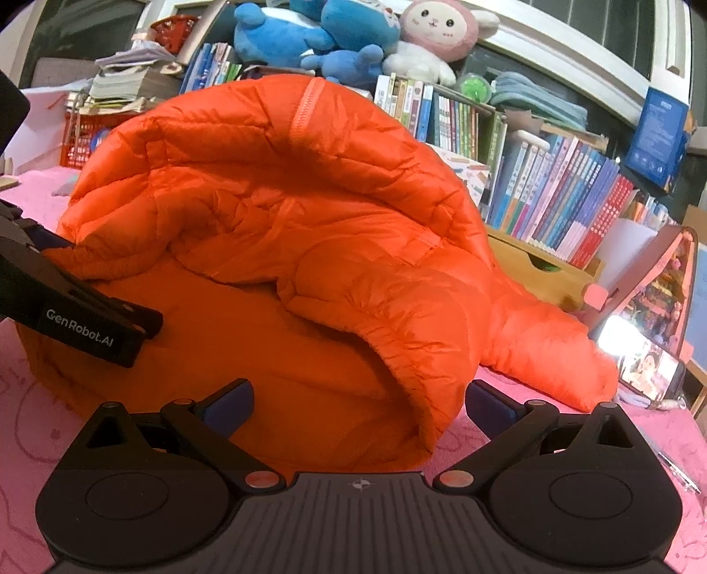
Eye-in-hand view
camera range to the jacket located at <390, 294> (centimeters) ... 18.4
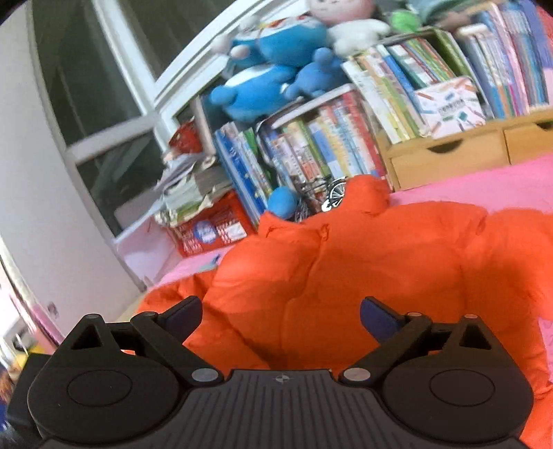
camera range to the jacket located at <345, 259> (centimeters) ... 27.2
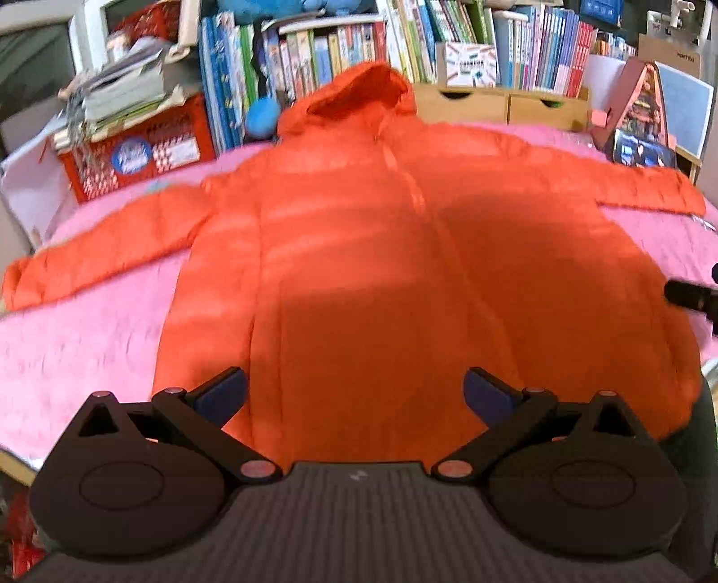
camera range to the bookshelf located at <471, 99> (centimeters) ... 57.0
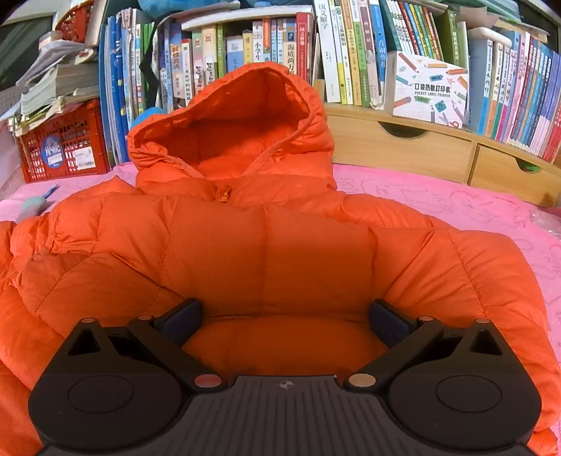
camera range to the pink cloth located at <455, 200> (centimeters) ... 29.8
